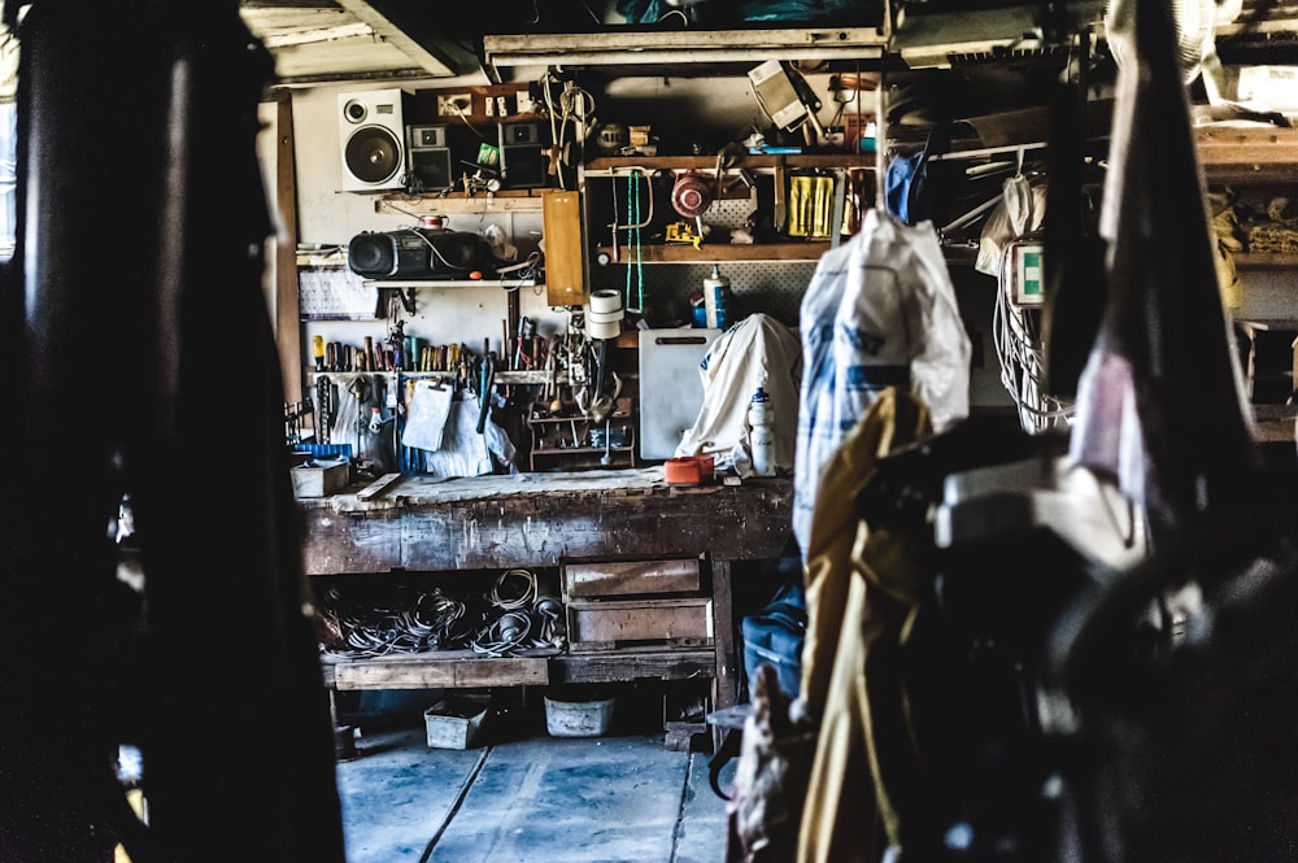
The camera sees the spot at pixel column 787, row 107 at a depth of 5.37 meters.
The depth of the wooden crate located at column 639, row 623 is 4.90 meters.
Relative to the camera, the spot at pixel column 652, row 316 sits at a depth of 5.60 meters.
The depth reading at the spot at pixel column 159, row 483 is 2.42 meters.
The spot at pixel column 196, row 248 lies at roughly 2.42 meters from the camera.
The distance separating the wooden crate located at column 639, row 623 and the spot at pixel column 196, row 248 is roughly 2.74 meters.
